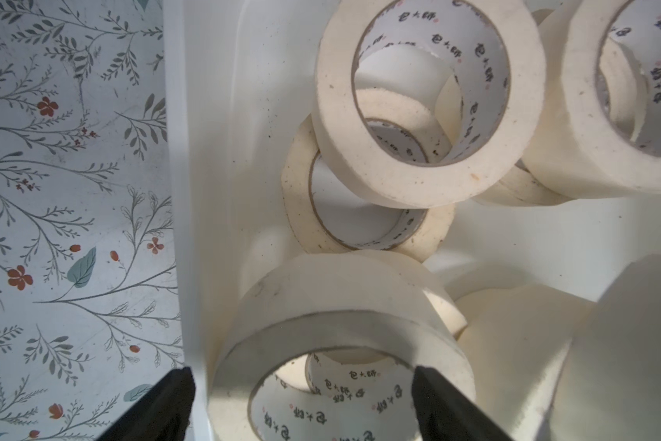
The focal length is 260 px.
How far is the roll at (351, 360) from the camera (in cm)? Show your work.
Actual size ≈ 9.2 cm
Edge pixels: (217, 360), (466, 360)
Size in pixels = 466 - 217 = 249 px
Depth = focal length · actual size / size in pixels = 260 · 9.2 / 249 = 9.6 cm
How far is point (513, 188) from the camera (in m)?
0.170
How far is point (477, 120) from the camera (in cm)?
15.1
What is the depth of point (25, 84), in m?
0.200
